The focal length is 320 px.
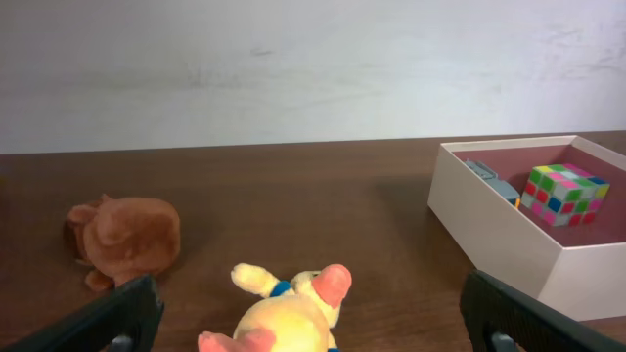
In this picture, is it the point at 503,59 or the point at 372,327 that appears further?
the point at 503,59

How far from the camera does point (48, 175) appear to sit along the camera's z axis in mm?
500

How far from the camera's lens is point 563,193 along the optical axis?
1.197ft

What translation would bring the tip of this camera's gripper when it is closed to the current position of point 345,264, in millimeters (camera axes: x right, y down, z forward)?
(34, 60, 243)

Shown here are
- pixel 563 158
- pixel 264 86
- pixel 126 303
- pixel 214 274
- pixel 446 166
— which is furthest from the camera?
pixel 264 86

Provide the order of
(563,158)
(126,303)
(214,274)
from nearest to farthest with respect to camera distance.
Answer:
(126,303) < (214,274) < (563,158)

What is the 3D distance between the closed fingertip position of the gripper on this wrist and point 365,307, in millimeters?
220

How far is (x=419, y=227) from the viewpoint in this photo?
39.2 cm

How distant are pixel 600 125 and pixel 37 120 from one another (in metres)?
1.083

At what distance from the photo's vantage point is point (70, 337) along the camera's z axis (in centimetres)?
6.1

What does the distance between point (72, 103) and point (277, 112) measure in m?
0.345

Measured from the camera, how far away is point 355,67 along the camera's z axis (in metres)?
0.553

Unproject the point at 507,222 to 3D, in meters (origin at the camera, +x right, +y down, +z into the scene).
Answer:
(0.171, 0.041, 0.280)

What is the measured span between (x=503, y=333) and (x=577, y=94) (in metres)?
0.749

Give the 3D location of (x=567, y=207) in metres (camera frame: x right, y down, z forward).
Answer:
(0.300, 0.037, 0.372)

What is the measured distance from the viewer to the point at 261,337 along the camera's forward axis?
0.192m

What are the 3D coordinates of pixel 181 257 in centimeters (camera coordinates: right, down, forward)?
(-14.5, 8.9, 34.5)

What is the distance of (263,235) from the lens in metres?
0.379

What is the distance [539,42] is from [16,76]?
2.925 ft

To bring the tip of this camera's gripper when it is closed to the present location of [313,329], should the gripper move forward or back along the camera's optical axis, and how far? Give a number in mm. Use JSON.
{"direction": "forward", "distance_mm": 113}

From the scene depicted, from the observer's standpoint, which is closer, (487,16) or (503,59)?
(487,16)

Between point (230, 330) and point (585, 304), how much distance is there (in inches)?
11.81

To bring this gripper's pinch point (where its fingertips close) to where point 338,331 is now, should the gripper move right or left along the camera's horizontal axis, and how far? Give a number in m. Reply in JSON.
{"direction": "right", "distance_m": 0.022}

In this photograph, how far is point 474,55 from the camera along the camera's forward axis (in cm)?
56.5

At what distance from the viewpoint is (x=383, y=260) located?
13.51 inches

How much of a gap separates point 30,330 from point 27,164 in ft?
1.267

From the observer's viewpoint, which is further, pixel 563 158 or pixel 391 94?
pixel 391 94
